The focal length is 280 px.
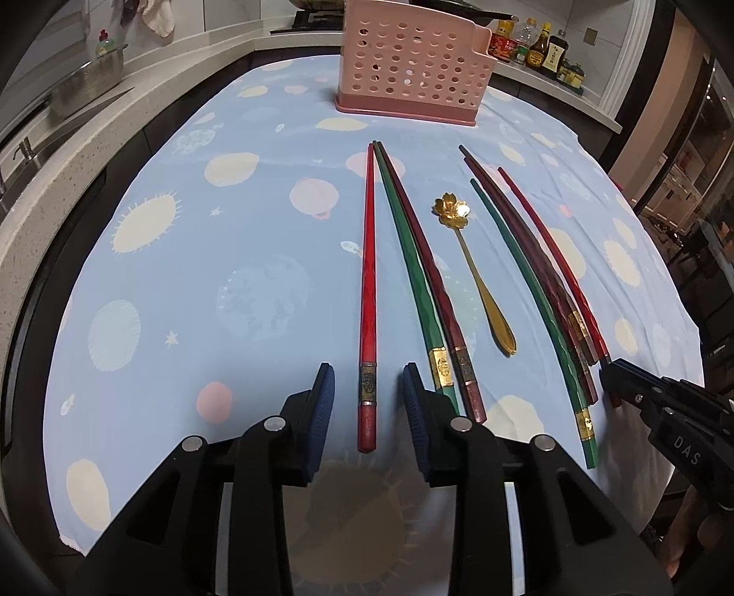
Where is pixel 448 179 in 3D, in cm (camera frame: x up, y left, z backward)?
(9.9, -6.8, -21.7)

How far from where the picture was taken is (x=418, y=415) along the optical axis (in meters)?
0.088

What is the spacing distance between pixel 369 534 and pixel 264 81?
1.742ft

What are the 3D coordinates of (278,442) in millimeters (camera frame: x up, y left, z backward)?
(-41, 25, -70)

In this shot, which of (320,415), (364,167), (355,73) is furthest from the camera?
(355,73)

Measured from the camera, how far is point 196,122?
0.245m

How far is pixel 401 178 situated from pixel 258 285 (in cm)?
13.9

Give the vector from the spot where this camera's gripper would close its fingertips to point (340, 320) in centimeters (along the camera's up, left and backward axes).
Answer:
(2.3, 1.3, -0.9)

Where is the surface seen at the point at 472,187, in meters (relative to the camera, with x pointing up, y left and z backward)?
(0.094, -0.090, -0.217)

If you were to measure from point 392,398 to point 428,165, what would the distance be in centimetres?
19.7

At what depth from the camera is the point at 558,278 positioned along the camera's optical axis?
6.80 inches

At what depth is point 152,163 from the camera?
20.3 cm

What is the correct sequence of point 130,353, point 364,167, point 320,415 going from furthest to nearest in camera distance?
point 364,167
point 130,353
point 320,415

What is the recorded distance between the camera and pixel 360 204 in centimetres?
18.6

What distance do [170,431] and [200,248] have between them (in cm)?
11.0

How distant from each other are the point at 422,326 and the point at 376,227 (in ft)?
0.236

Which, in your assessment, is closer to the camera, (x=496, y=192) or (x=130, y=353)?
(x=130, y=353)

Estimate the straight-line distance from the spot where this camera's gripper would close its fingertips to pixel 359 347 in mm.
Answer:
12

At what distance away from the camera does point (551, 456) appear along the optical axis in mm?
57

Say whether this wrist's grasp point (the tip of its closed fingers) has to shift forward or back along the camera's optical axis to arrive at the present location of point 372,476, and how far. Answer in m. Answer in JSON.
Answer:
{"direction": "back", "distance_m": 0.028}

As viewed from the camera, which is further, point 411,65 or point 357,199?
point 411,65

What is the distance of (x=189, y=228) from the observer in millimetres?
162

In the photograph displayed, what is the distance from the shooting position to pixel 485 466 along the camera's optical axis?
2.29 inches

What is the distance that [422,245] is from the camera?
17.0 cm

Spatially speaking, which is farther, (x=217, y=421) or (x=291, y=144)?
(x=291, y=144)

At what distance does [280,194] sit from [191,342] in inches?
4.66

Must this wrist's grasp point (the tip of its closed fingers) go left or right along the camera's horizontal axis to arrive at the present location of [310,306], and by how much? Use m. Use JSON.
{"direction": "left", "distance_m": 0.029}
